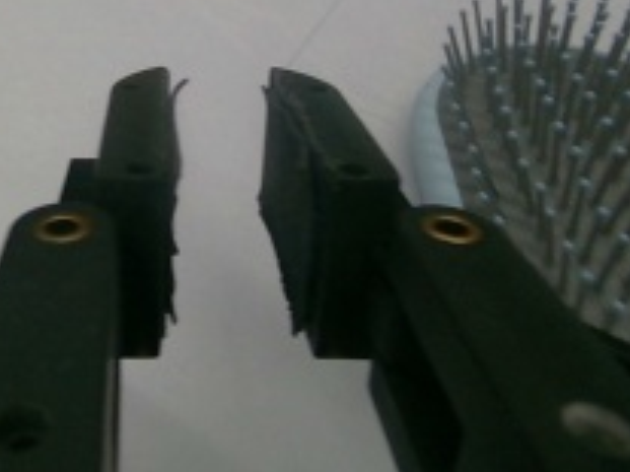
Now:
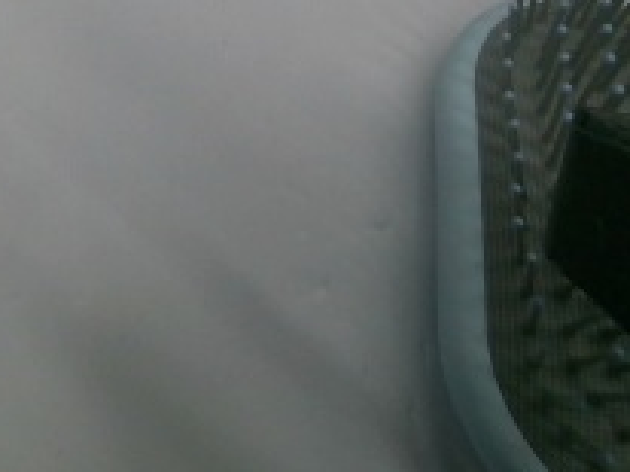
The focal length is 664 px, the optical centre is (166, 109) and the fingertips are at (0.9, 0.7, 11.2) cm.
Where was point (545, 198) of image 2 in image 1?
[517, 193]
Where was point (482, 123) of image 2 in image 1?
[450, 147]
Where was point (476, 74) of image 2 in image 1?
[438, 113]
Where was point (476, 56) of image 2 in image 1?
[435, 100]
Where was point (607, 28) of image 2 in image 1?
[529, 62]
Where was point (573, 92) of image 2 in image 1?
[514, 111]
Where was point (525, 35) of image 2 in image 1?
[468, 77]
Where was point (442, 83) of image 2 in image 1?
[414, 127]
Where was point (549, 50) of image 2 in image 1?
[489, 85]
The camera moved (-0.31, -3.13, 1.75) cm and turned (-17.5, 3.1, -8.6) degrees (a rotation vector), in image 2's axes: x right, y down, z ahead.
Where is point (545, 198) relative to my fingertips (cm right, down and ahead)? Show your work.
In image 1: (517, 193)
Lens distortion: small
With the camera's turn undone = (517, 193) rotated by (17.5, -3.1, 8.6) degrees = (470, 38)
Parallax in y = 38 − 198 = -160 px
Pixels from centre = 38 − 109 = -71 px
Depth = (focal length × move down − pixels from centre × move ahead) / parallax = (664 × (-3.13) − (-71) × 1.75) / (-160) = (-2078.32 − (-124.25)) / (-160) = -1954.07 / (-160) = 12.2 cm
Right of the camera = (x − centre x) × depth / focal length = (545 − 166) × 12.2 / 664 = 7.0 cm
Down from the camera = (y − centre y) × depth / focal length = (198 − 109) × 12.2 / 664 = 1.6 cm
From the fingertips = (right, down, depth) − fingertips = (7.0, 1.6, 12.2) − (0.9, 0.7, 11.2) = (6.1, 0.9, 1.0) cm
Is that point where the fingertips would close? no
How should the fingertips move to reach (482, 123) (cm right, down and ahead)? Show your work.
In image 1: (450, 147)
Lens distortion: small
With the camera's turn undone = (450, 147) rotated by (17.5, -3.1, 8.6) degrees = (420, -17)
Parallax in y = -17 − 123 = -140 px
Pixels from centre = -17 − 109 = -126 px
Depth = (focal length × move down − pixels from centre × move ahead) / parallax = (664 × (-3.13) − (-126) × 1.75) / (-140) = (-2078.32 − (-220.5)) / (-140) = -1857.82 / (-140) = 13.3 cm
Right of the camera = (x − centre x) × depth / focal length = (482 − 166) × 13.3 / 664 = 6.3 cm
Down from the camera = (y − centre y) × depth / focal length = (123 − 109) × 13.3 / 664 = 0.3 cm
From the fingertips = (right, down, depth) − fingertips = (6.3, 0.3, 13.3) − (0.9, 0.7, 11.2) = (5.4, -0.4, 2.1) cm
Is that point where the fingertips would close? no
